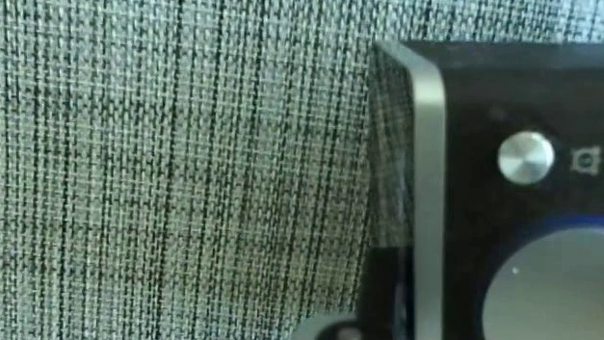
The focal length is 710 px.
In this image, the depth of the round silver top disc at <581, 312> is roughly 5.3 in.
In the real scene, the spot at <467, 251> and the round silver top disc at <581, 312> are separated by 1.0 in, point to point.
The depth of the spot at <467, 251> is 5.3 in.
